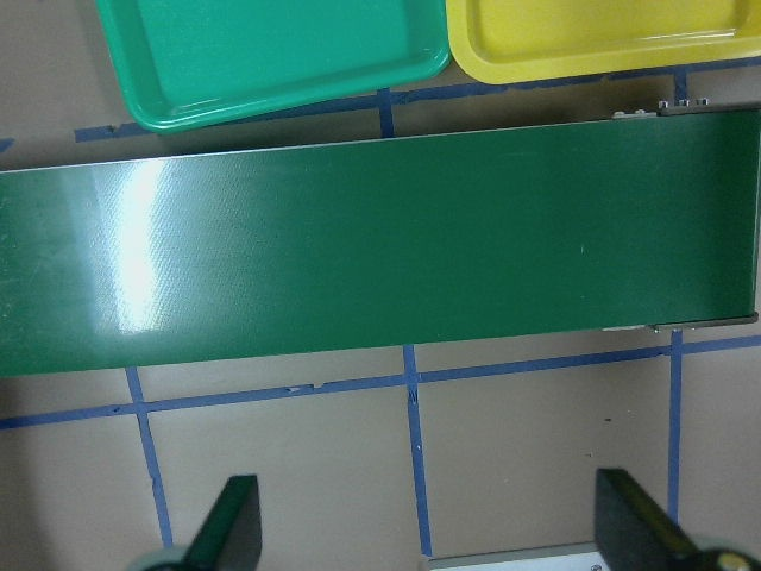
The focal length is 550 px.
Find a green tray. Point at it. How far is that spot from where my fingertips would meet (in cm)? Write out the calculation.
Where the fingertips would meet: at (423, 484), depth ≈ 16.0 cm
Green tray: at (196, 62), depth ≈ 42.9 cm
Forward = object depth − fingertip depth = 42.9 − 16.0 = 26.9 cm
Right of the fingertips ≈ -15.6 cm
Down from the fingertips ≈ -23.1 cm
Distance = √(forward² + right² + down²) = √(26.9² + (-15.6)² + (-23.1)²) = 38.7 cm
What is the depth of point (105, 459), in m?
0.510
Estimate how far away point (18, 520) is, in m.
0.524
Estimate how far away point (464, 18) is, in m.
0.398
